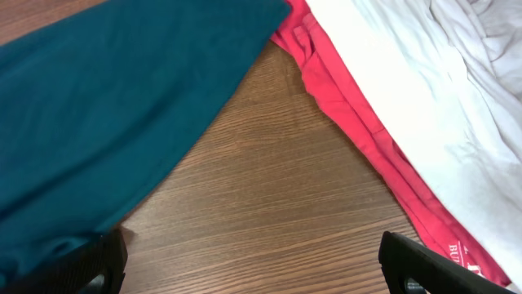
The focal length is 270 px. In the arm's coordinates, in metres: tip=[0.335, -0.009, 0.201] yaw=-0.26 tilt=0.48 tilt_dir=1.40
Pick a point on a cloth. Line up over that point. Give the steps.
Cloth: pixel (450, 117)
Where the gripper would land: (267, 186)
Offset right in the picture ≈ 0.187 m
Offset up in the picture ≈ 0.076 m
Picture right, in the arm's axes = (cos(yaw), sin(yaw)) = (cos(-0.26), sin(-0.26)) = (0.966, -0.257)
Picture up, in the arm's axes = (-sin(yaw), cos(yaw)) = (0.257, 0.966)
Move = offset right × picture right + offset up × picture up = 0.187 × (0.966, -0.257) + 0.076 × (0.257, 0.966) = (0.200, 0.025) m
Target = tip + move = (0.335, -0.009) + (0.200, 0.025) = (0.535, 0.016) m
Distance to move = √(0.200² + 0.025²) = 0.202 m
Already lined up (within 0.02 m)? 0.202 ≥ 0.02, so no
